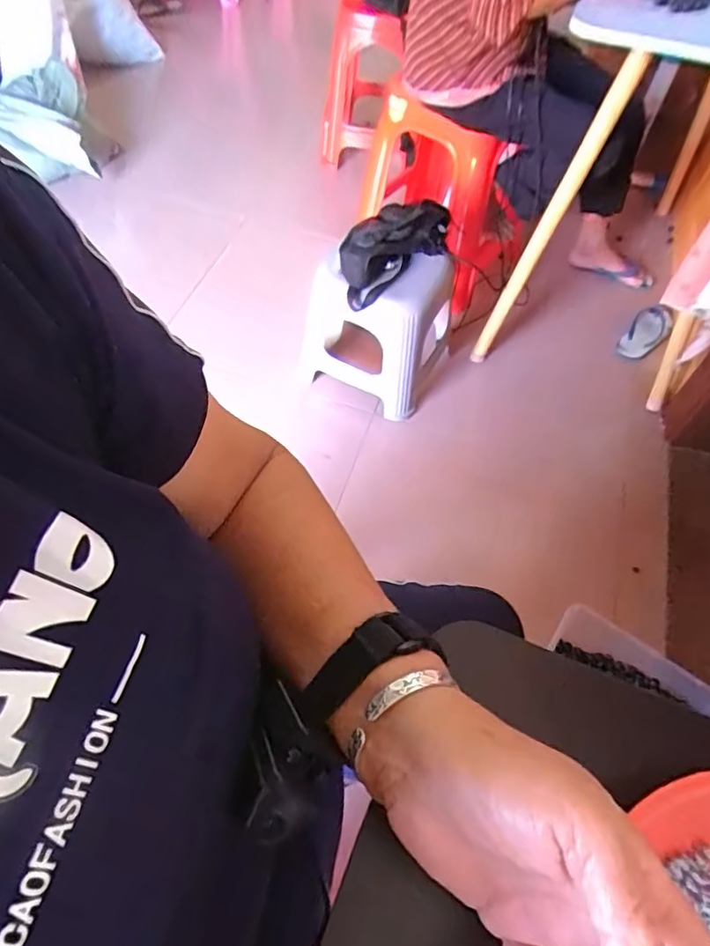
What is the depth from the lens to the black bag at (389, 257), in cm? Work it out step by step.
Edges: (344, 279), (447, 208)
Physical size across the view ≈ 27.0 cm
Size in the image = √((447 - 344)² + (279 - 208)²) = 125 px
Focal length ≈ 560 px
Depth = focal length · physical size / size in the image = 560 · 27.0 / 125 = 121.0 cm
